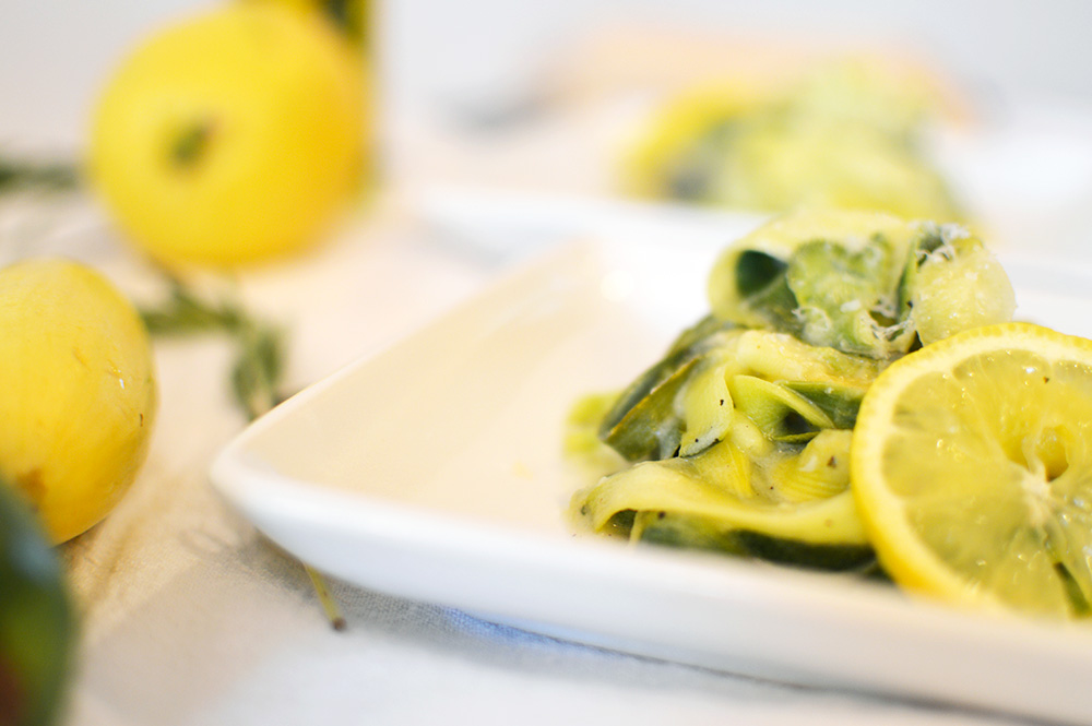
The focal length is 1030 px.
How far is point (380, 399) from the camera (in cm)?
20.2
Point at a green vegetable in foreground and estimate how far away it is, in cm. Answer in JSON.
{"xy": [778, 389], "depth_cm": 18.8}
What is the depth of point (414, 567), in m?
0.156
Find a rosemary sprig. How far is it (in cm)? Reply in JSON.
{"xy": [242, 373], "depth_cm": 24.7}
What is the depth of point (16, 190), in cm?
36.3
